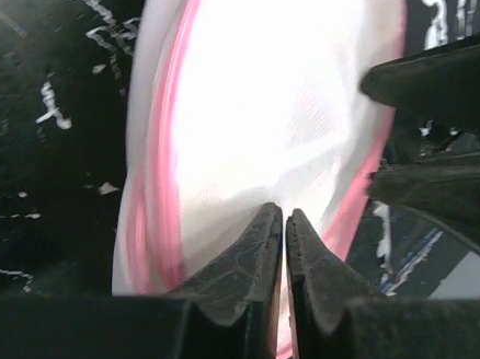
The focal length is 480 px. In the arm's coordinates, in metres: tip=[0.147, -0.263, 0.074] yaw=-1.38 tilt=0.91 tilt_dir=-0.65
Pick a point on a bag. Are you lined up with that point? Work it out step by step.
Bag: at (258, 129)
Where the gripper would land if lowered straight down: (181, 169)
Offset right in the picture ≈ -0.008 m (measured parallel to the ground, though from here the point appears right of the landing spot)
Offset up in the picture ≈ 0.029 m
Picture right, in the arm's axes = (cos(yaw), sin(yaw)) = (cos(-1.38), sin(-1.38)) = (0.190, -0.982)
Picture up, in the arm's axes = (-sin(yaw), cos(yaw)) = (0.982, 0.190)
Move = offset right × picture right + offset up × picture up = -0.008 × (0.190, -0.982) + 0.029 × (0.982, 0.190) = (0.027, 0.013) m
New position = tip + move = (0.147, -0.263) + (0.027, 0.013) = (0.174, -0.250) m
Length of the move = √(0.027² + 0.013²) = 0.030 m
Lined up (within 0.02 m)? 0.030 ≥ 0.02, so no
